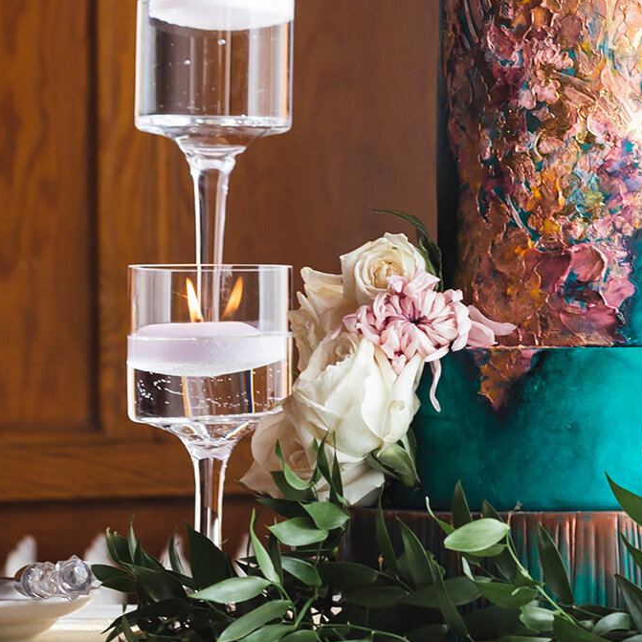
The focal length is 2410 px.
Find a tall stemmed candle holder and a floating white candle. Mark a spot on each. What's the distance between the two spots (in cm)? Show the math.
Tall stemmed candle holder: at (212, 98), depth ≈ 119.9 cm
Floating white candle: at (204, 349), depth ≈ 116.7 cm
Difference across the image ≈ 12.1 cm
Depth difference = 119.9 − 116.7 = 3.2 cm
Distance = √(difference across the image² + depth difference²) = √(12.1² + 3.2²) = 12.5 cm
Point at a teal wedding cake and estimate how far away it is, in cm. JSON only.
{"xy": [595, 66], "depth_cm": 124.2}
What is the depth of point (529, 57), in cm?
124.9
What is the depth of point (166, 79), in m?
1.198
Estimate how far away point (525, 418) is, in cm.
121.6
